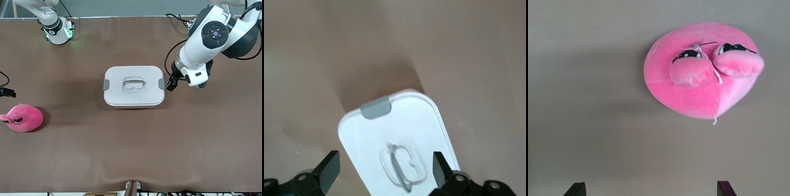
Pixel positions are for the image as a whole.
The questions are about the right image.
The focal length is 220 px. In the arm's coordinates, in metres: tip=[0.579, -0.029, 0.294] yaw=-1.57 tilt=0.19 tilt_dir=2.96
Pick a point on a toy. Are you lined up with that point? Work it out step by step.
Toy: at (699, 75)
Spot straight below the gripper: (662, 103)
Offset right in the picture ≈ 0.045 m
Offset up in the picture ≈ 0.063 m
Picture right, in the arm's axes = (cos(yaw), sin(yaw)) = (cos(-1.57), sin(-1.57)) = (0.001, -1.000)
Picture up, in the arm's axes = (-sin(yaw), cos(yaw)) = (1.000, 0.001)
Move = offset right × picture right + offset up × picture up = 0.045 × (0.001, -1.000) + 0.063 × (1.000, 0.001) = (0.063, -0.045) m
Goal = tip + move = (0.579, -0.029) + (0.063, -0.045) = (0.642, -0.074) m
Length of the move = √(0.063² + (-0.045)²) = 0.077 m
Lined up (within 0.02 m)? 0.077 ≥ 0.02, so no
